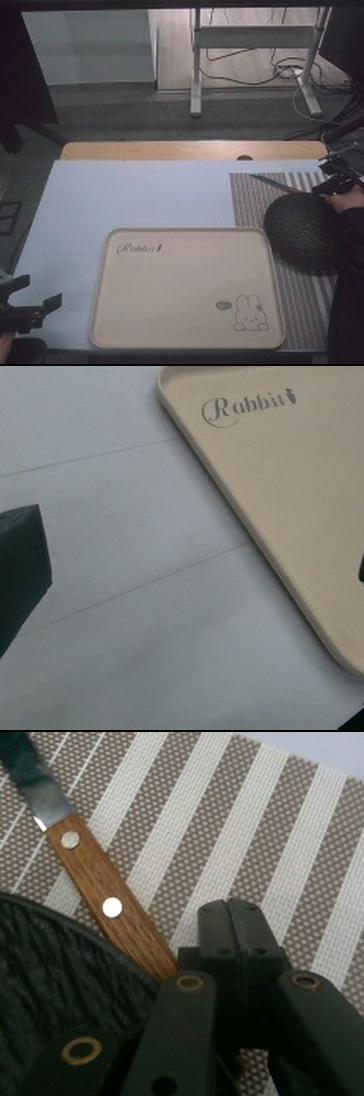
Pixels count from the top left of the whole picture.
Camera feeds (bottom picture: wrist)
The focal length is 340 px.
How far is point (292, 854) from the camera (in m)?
0.12
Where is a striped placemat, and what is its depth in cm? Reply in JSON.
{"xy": [347, 862], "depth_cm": 11.6}
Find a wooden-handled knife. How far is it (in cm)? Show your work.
Pixel: (99, 898)
Edge pixels: (58, 858), (92, 835)
Span in the image = sqrt((92 - 58)^2 + (858 - 835)^2) = 41 px
Real span ≈ 1.3 cm
Distance from the camera = focal length * real span / span in the image = 340 * 1.3 / 41 = 10.8 cm
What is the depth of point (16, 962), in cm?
9.4
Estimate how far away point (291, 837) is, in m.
0.12
